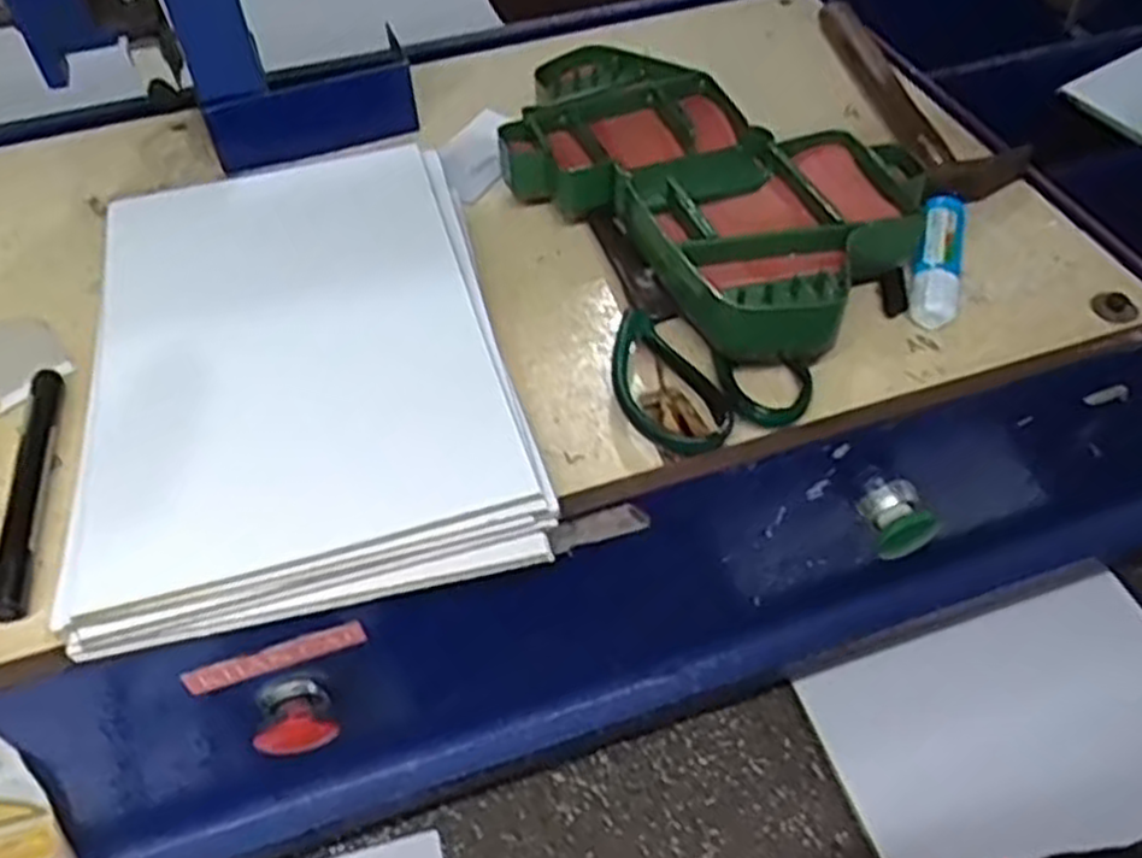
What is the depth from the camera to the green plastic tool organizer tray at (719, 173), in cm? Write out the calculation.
Edge pixels: (538, 70), (845, 307)
Actual size parallel to the image plane: about 23.2 cm
Apparent size = sqrt((845 - 538)^2 + (307 - 70)^2) = 388 px
Focal length: about 930 px
Distance = focal length * actual size / apparent size = 930 * 23.2 / 388 = 55.6 cm
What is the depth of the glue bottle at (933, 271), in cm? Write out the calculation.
Edge pixels: (943, 195), (931, 330)
Actual size parallel to the image plane: about 7.6 cm
Apparent size = sqrt((943 - 931)^2 + (330 - 195)^2) = 136 px
Distance = focal length * actual size / apparent size = 930 * 7.6 / 136 = 52.0 cm
